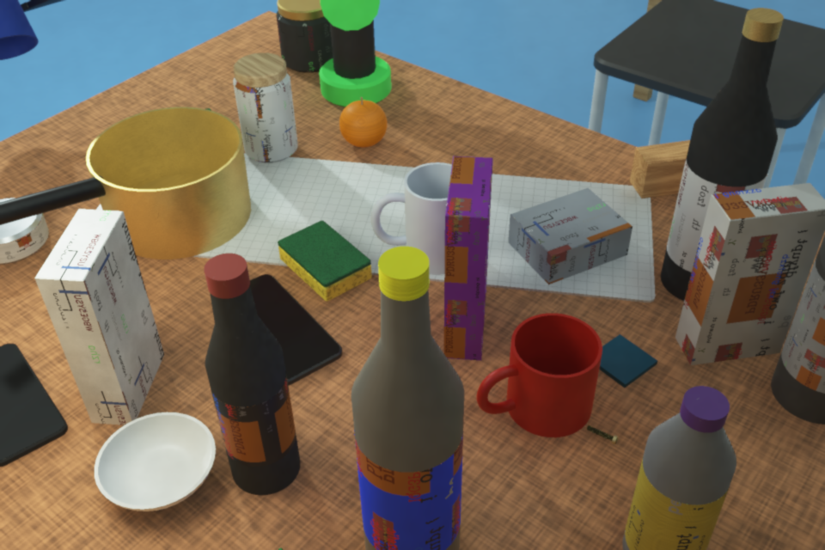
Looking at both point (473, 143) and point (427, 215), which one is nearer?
point (427, 215)

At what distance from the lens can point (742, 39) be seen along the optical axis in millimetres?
773

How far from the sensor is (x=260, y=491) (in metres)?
0.756

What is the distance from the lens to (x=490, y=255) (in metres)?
0.989

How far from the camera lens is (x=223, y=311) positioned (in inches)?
25.17

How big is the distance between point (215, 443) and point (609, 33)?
249.5 centimetres

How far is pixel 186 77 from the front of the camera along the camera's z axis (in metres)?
1.310

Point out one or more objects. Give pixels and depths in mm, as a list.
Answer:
- jar (265, 106): 1074 mm

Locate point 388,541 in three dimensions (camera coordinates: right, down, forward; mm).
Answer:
(-18, 196, 655)

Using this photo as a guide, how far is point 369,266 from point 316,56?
472 mm

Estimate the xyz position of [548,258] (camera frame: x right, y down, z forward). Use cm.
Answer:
(14.2, -1.7, 93.1)

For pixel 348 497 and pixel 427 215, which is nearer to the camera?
pixel 348 497

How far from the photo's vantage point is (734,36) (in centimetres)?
193.4

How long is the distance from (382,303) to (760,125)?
448 millimetres

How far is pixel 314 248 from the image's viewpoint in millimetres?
962

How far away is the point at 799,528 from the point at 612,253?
1.142ft

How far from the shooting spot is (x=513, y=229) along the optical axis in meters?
0.982

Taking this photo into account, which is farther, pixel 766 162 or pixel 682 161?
pixel 682 161
